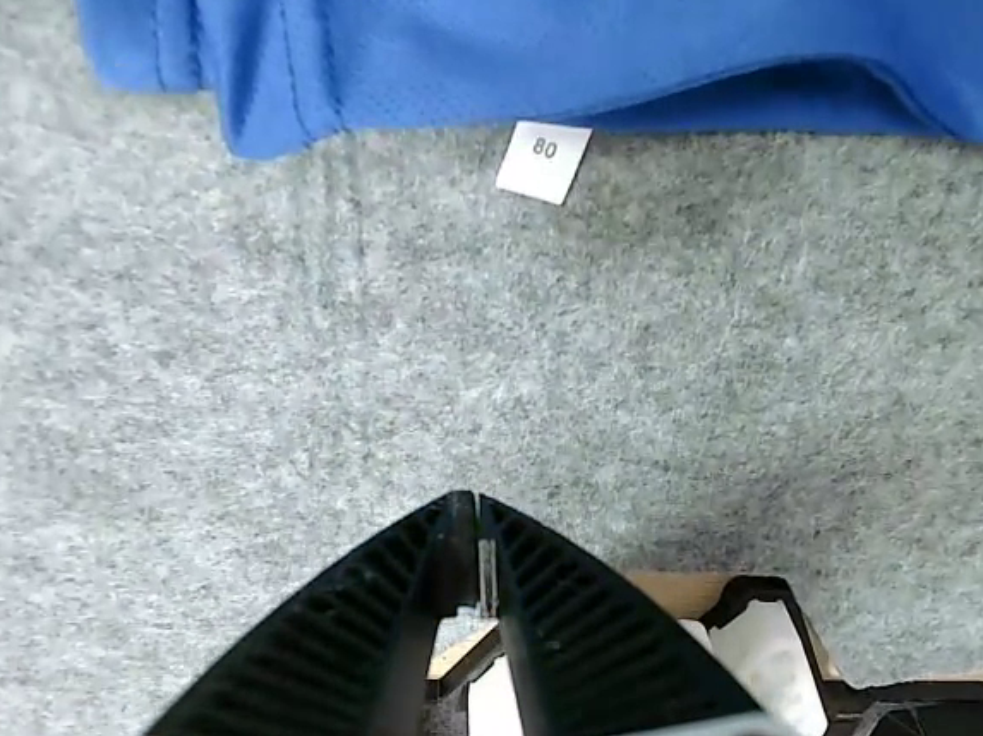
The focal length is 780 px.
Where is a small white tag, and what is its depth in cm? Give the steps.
Position in the image: (544, 165)
Opposite edges: (506, 148), (577, 168)
Size in pixels = √((577 − 506)² + (168 − 148)²) = 74 px
Actual size ≈ 1.4 cm
Distance = focal length × actual size / size in pixels = 780 × 1.4 / 74 = 14.8 cm
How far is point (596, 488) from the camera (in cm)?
19.8
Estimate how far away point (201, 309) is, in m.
0.163
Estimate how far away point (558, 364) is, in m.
0.177
